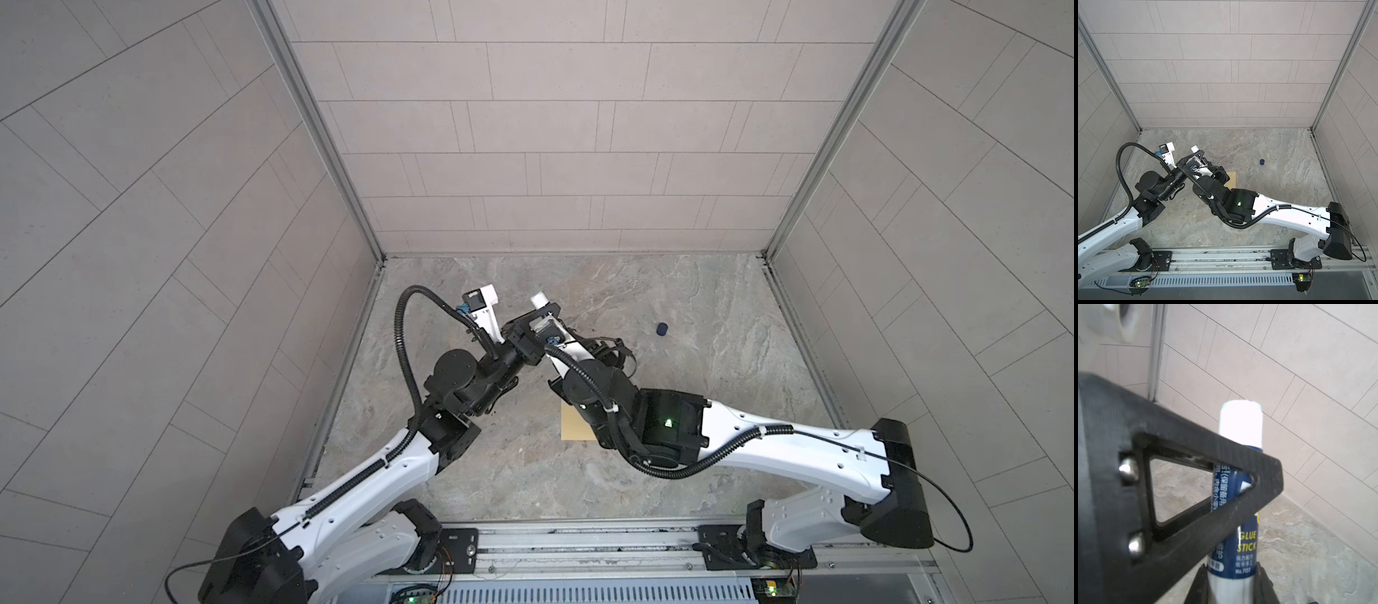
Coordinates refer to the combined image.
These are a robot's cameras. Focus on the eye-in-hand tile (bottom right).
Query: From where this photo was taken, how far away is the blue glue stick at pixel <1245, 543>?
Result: Approx. 8.3 centimeters
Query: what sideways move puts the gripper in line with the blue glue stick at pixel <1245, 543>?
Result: Right by 0.7 centimeters
